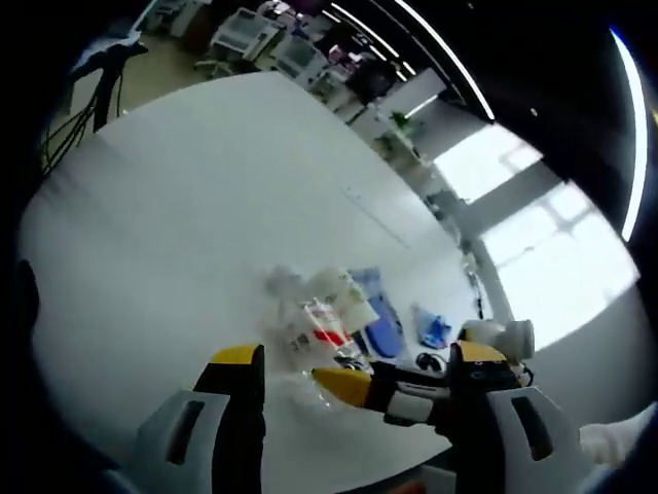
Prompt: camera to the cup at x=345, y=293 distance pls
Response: 25 cm

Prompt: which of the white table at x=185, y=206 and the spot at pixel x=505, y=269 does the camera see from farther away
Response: The spot at pixel x=505, y=269

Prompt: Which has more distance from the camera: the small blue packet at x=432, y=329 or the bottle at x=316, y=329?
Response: The small blue packet

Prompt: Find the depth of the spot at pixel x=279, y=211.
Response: 31 cm

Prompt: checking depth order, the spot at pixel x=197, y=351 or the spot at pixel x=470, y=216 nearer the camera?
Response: The spot at pixel x=197, y=351

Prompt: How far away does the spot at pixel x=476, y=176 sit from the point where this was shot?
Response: 310 cm

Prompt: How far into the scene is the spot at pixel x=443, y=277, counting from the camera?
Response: 80 cm

